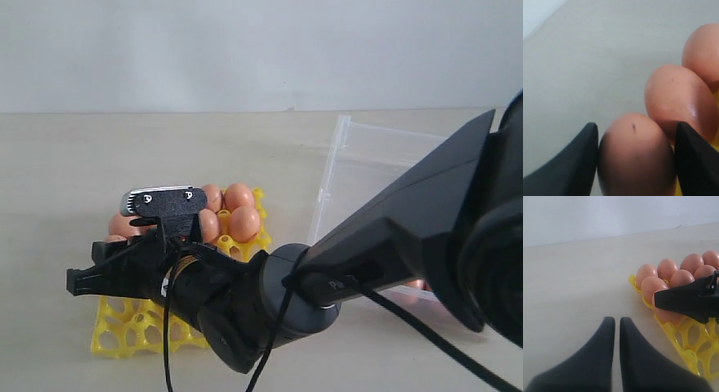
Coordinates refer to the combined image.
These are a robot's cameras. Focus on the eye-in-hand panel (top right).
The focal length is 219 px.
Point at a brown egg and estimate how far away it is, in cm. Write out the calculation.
Position in the image: (635, 161)
Opposite edges: (599, 154), (673, 154)
Size in pixels = 673 − 599 = 74 px
Real size ≈ 3.6 cm
Depth = focal length × real size / size in pixels = 219 × 3.6 / 74 = 10.7 cm
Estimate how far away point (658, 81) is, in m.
0.134
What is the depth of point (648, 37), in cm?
32.4
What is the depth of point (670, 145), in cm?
11.6
